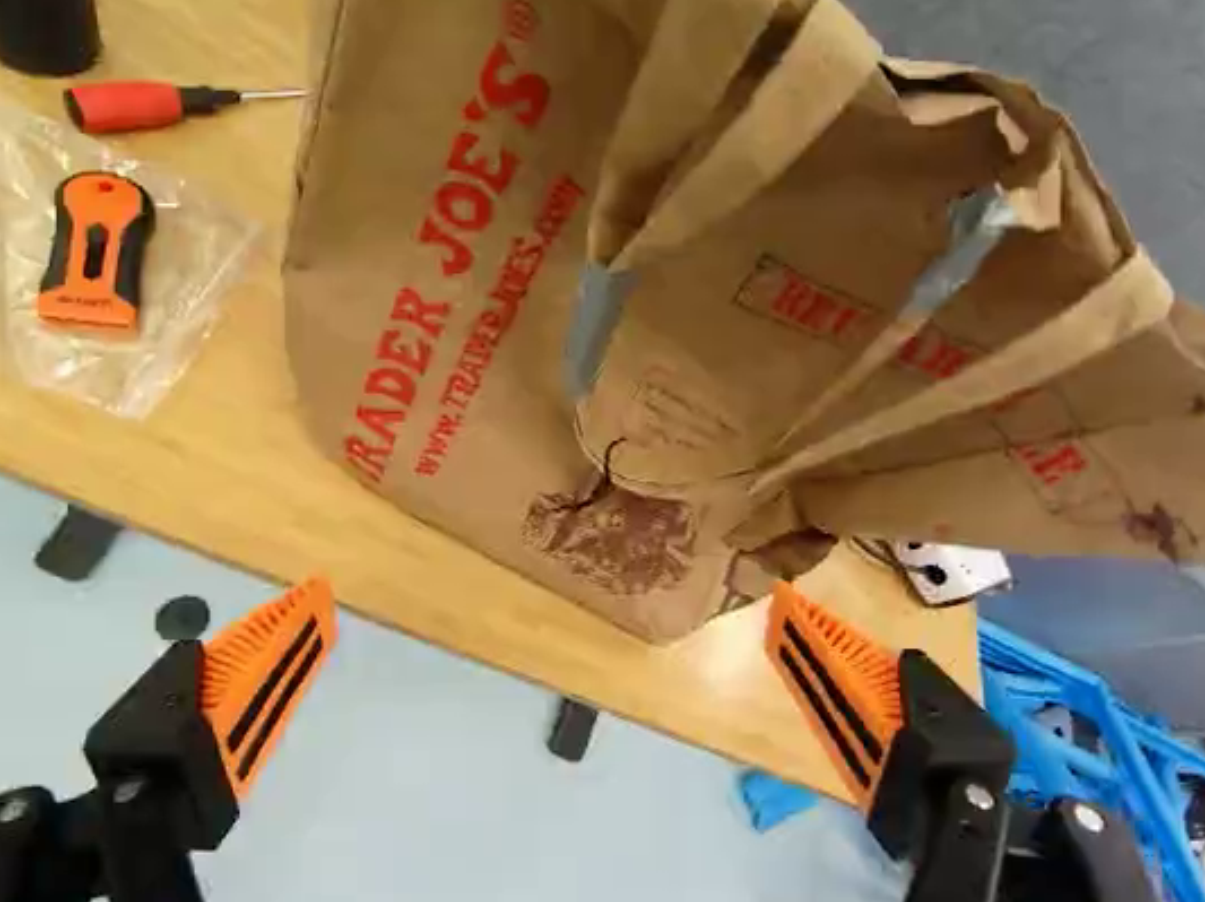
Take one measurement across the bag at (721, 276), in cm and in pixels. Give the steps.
Actual size ~ 31.0 cm
Endpoints: (285, 276), (1158, 276)
Size in pixels = 1158 - 285 = 873 px
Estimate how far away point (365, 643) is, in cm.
95.5
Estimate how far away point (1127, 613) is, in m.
1.26
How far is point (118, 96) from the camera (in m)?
0.34
